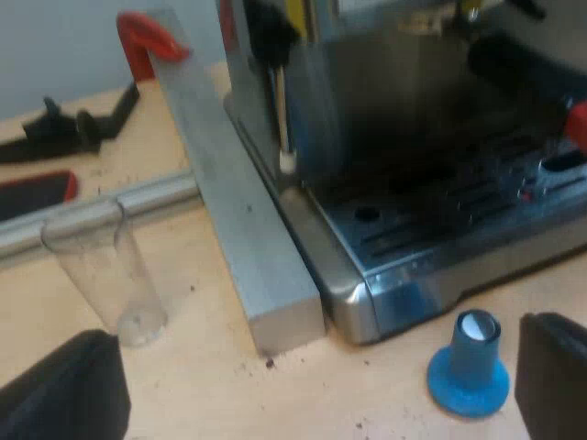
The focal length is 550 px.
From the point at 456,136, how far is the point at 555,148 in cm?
7.7

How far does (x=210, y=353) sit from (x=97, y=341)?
0.308 m

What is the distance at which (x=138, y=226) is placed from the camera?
51.8 cm

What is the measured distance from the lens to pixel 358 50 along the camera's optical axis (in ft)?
1.299

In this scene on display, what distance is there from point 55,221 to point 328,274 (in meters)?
0.192

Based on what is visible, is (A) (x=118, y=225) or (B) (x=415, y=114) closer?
(A) (x=118, y=225)

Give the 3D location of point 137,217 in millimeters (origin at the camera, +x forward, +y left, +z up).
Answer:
(517, 152, 15)

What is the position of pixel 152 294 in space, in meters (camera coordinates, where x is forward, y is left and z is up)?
(0.415, 0.110, -0.045)

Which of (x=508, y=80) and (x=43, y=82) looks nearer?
(x=508, y=80)

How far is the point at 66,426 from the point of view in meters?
0.095

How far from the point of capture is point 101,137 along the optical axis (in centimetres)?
61.7

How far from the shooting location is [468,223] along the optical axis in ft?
1.307

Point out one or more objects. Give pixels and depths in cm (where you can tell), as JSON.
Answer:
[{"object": "metal bar", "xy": [234, 202], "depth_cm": 44.8}, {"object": "espresso machine", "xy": [404, 137], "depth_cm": 46.5}, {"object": "measuring glass", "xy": [104, 270]}, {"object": "blue tamper", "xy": [470, 367], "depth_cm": 33.0}, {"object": "table", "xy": [211, 394], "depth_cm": 38.2}]

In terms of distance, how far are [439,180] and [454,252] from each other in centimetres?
7.7

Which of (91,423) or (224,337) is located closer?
(91,423)

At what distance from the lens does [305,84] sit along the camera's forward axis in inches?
15.64

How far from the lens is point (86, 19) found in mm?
660

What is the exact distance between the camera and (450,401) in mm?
346
